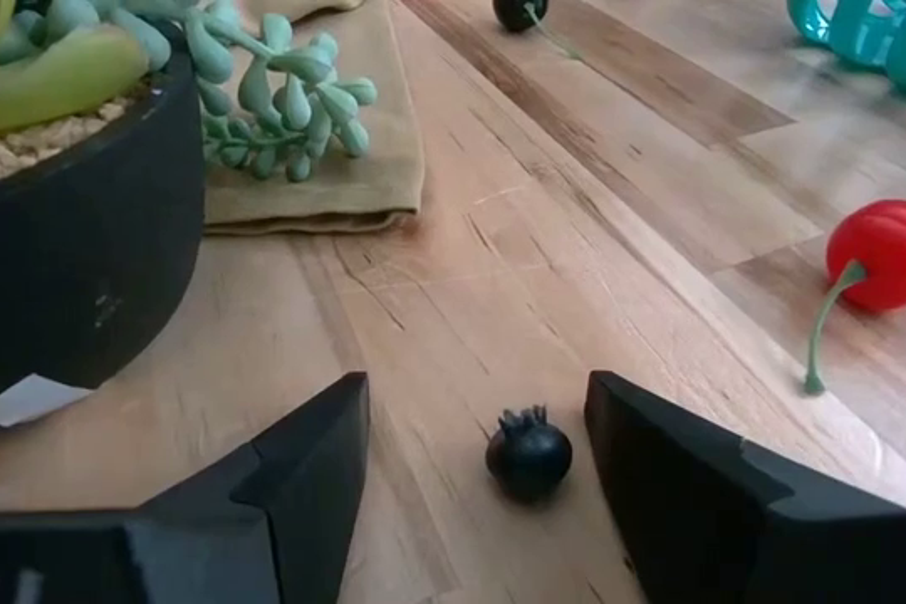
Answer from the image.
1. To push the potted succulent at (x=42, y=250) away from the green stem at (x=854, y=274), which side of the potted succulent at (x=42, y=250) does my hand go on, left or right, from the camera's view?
right
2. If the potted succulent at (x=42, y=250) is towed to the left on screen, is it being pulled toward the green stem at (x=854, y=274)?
no
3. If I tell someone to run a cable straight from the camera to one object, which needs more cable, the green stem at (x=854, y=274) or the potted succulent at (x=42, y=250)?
the green stem
